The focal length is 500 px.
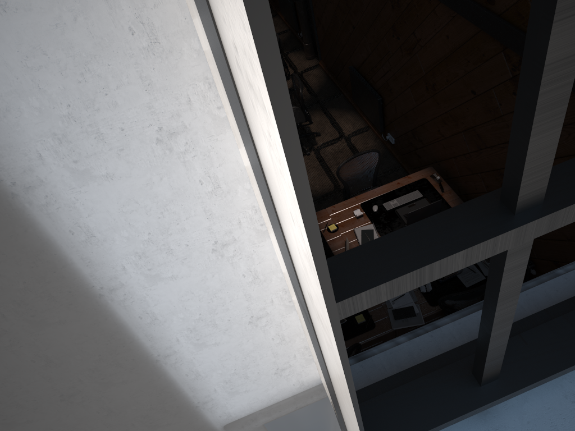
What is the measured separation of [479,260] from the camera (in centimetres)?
96

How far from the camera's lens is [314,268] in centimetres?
45

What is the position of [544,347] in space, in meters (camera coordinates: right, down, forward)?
(0.81, 0.41, 1.56)

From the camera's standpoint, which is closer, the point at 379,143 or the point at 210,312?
the point at 210,312

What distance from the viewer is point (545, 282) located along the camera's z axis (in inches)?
79.7

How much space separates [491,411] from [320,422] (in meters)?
0.76

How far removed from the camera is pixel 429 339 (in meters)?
1.92

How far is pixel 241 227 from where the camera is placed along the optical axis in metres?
1.22

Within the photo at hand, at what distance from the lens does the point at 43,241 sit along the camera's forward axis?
1.05 m

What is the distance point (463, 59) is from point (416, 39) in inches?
35.2

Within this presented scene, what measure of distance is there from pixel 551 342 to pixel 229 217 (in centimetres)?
112

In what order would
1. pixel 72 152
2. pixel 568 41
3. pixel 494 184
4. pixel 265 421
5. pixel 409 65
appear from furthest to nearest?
pixel 409 65
pixel 494 184
pixel 265 421
pixel 72 152
pixel 568 41

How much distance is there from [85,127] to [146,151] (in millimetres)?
123

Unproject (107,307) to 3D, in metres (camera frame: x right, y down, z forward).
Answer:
(-0.45, 0.23, 1.25)

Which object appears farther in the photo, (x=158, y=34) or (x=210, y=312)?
(x=210, y=312)

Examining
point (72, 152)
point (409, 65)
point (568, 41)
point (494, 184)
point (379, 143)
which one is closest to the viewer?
point (568, 41)

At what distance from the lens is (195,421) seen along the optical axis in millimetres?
1800

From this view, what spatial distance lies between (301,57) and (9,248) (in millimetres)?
9113

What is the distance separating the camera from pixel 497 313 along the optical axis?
1.22 m

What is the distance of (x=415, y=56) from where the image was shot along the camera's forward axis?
5.47m

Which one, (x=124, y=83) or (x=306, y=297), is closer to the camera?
(x=306, y=297)

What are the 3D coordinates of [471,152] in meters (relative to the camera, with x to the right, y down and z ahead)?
(1.88, -0.64, 5.09)

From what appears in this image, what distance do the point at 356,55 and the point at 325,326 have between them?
7.20 m
